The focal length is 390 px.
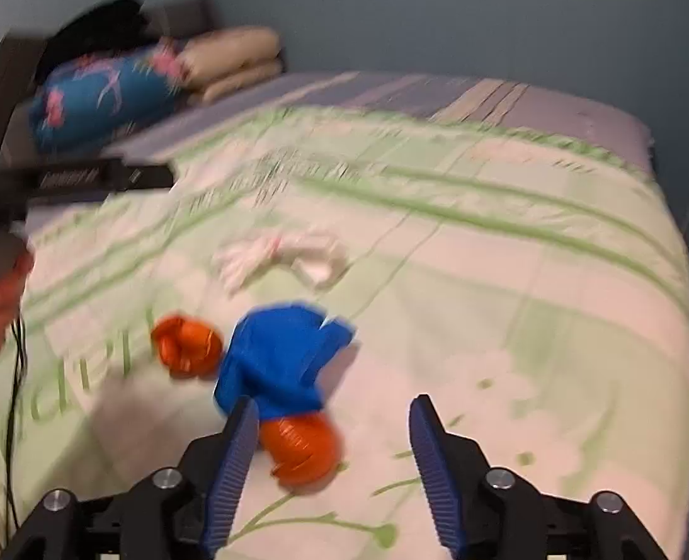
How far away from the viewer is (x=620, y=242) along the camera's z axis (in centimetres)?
34.1

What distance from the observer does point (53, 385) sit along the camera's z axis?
11.32 inches

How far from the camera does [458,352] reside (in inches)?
11.11

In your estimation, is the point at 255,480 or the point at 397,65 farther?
the point at 397,65

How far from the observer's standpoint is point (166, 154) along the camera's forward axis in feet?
3.24

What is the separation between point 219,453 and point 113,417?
24.6 centimetres

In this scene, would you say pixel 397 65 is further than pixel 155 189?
Yes

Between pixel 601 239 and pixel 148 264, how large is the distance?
0.54m

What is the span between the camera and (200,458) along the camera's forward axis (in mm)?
82

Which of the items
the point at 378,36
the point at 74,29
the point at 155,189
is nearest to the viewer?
the point at 155,189

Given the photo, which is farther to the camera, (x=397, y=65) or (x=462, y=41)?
(x=397, y=65)

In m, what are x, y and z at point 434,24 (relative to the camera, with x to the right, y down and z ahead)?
(0.386, -1.089, 1.357)

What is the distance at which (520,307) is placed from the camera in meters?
0.30

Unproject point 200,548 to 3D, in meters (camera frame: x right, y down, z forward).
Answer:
(-0.027, 0.051, 0.057)

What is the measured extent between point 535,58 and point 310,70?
1.14 metres

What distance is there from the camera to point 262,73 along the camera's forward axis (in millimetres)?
1748

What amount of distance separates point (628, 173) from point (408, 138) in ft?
1.28

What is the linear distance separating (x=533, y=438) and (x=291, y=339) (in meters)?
0.17

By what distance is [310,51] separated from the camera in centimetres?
177.5

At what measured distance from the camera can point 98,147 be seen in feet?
4.05

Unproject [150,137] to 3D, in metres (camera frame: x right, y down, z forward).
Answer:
(-0.699, -0.529, 1.217)

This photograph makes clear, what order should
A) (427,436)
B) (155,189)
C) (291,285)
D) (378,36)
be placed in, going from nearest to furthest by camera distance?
(427,436) → (155,189) → (291,285) → (378,36)

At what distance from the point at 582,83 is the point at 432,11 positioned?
678mm
